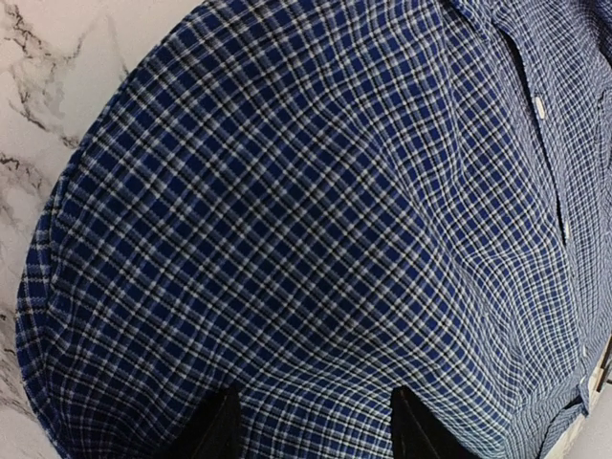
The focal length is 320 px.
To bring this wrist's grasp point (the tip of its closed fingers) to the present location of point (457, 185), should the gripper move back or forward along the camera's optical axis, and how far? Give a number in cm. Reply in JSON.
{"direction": "forward", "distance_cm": 2.9}

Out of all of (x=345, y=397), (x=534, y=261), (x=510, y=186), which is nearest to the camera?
(x=345, y=397)

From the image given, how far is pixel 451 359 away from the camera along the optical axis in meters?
0.12

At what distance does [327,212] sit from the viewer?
96mm

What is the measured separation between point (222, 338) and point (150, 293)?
0.03 meters

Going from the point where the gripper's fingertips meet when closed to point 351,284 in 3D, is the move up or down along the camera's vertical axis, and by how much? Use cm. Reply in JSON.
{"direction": "up", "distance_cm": 3.8}

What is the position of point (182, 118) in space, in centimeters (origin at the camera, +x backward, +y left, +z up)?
(-7.7, 3.4, 3.1)

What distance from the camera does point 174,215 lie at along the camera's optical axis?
8.1 cm

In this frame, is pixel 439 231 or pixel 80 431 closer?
pixel 80 431

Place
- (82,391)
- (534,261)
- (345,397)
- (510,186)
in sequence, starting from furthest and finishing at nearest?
(534,261) > (510,186) > (345,397) > (82,391)

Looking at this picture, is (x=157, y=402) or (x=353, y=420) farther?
(x=353, y=420)

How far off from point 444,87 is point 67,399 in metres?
0.17

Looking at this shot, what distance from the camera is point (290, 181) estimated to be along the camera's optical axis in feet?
0.30

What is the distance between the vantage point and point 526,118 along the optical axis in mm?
141

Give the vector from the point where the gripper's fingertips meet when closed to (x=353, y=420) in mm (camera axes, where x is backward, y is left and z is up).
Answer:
(-18, -15, -19)

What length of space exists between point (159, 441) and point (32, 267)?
0.223ft

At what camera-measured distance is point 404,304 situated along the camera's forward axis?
0.351 ft

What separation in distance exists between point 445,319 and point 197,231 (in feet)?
0.31

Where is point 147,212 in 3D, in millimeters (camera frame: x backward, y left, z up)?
(-77, 43, 6)

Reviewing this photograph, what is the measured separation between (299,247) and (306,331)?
0.090 ft

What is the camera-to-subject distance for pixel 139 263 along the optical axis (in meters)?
0.08

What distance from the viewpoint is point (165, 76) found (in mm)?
72

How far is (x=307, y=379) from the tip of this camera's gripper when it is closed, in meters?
0.01

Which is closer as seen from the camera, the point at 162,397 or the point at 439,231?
the point at 162,397

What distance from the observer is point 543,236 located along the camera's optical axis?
0.15 metres

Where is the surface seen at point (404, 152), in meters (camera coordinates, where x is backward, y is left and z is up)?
(-0.106, -0.032, 0.029)

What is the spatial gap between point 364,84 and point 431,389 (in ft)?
0.40
